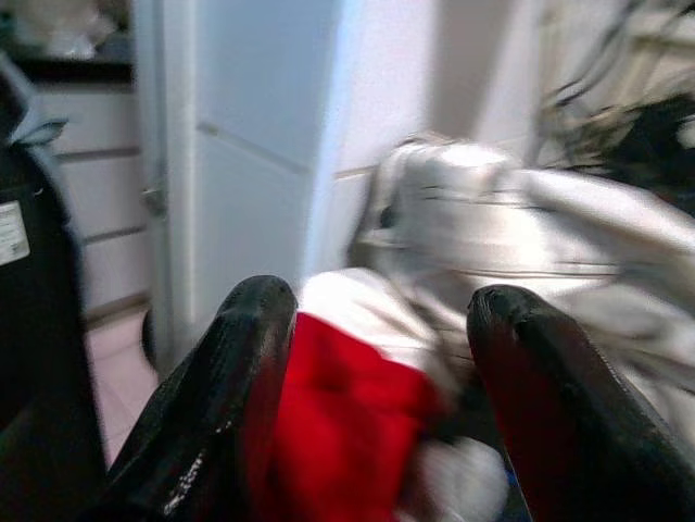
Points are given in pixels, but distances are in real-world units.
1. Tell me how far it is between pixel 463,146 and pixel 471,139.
167 mm
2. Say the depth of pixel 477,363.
103 mm
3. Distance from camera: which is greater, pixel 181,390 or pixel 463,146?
pixel 463,146
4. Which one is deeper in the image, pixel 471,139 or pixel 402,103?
pixel 471,139
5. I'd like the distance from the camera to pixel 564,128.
557 mm
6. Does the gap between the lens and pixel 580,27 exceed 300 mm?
yes
